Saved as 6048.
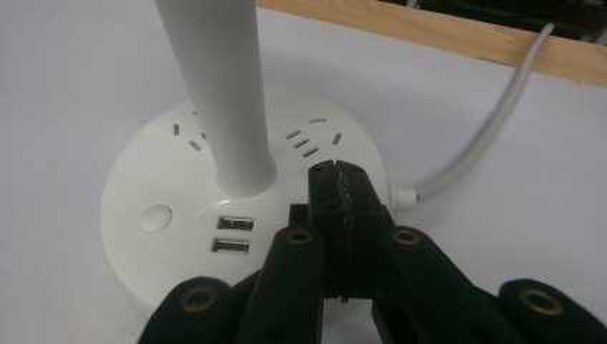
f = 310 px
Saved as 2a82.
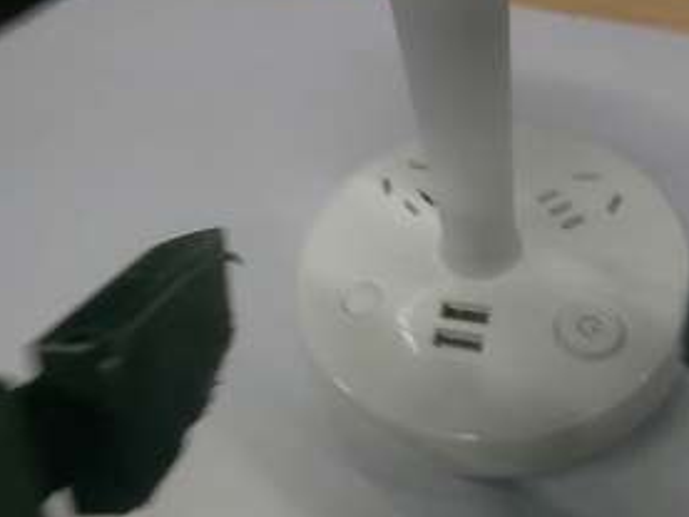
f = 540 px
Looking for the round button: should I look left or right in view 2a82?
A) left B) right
B) right
